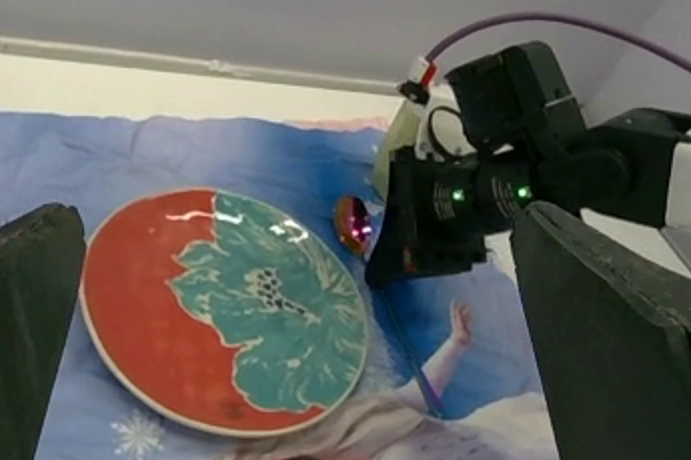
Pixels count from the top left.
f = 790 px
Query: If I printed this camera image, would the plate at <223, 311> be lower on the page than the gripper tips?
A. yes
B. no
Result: A
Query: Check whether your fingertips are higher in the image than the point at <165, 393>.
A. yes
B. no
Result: A
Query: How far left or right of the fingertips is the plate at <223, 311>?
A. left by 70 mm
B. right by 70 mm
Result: A
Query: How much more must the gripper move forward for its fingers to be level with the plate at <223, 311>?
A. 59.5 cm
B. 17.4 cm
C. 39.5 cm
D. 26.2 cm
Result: B
